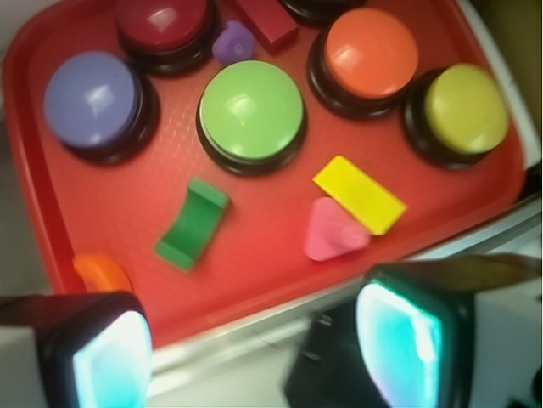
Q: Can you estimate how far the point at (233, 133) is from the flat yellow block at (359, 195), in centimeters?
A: 10.9 cm
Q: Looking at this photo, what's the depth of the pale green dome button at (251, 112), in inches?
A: 8.3 in
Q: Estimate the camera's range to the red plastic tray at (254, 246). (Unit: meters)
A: 0.234 m
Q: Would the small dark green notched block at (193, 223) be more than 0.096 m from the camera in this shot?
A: yes
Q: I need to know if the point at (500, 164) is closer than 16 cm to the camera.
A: no
